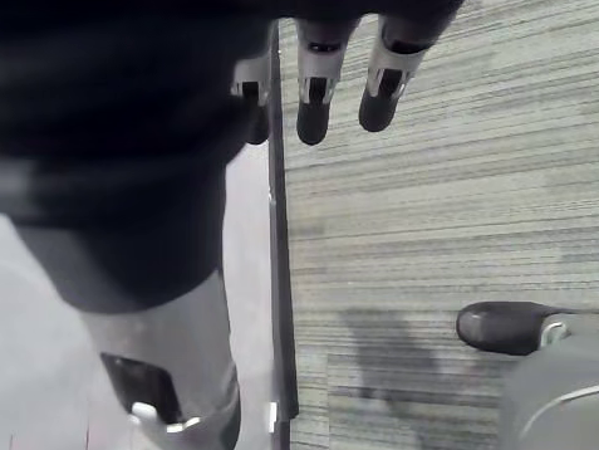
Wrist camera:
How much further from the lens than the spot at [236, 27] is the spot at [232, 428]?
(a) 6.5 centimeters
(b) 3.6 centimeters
b
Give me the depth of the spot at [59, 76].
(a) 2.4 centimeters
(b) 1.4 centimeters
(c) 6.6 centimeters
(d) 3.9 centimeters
d
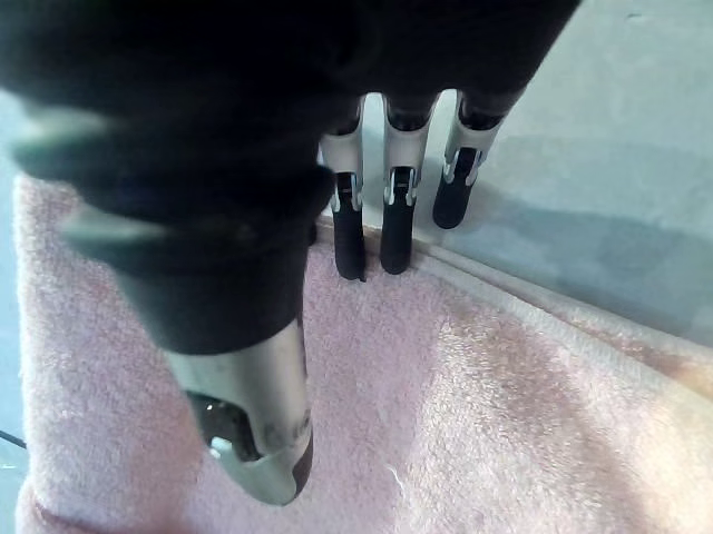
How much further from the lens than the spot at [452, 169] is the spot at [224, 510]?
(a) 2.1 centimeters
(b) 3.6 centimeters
b
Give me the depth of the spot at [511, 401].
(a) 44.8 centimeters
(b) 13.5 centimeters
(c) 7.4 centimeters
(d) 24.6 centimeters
b
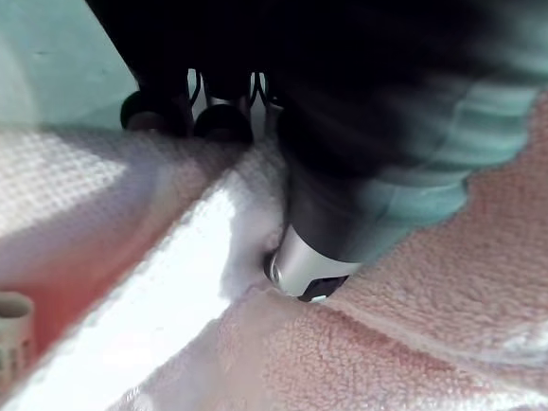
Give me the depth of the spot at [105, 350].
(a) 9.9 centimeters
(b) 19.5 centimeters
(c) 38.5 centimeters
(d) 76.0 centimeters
a
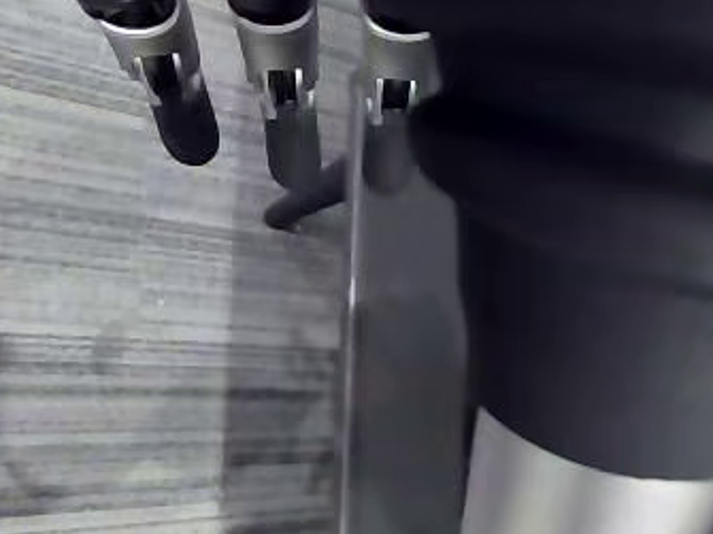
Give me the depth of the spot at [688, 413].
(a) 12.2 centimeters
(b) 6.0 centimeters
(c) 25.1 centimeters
b
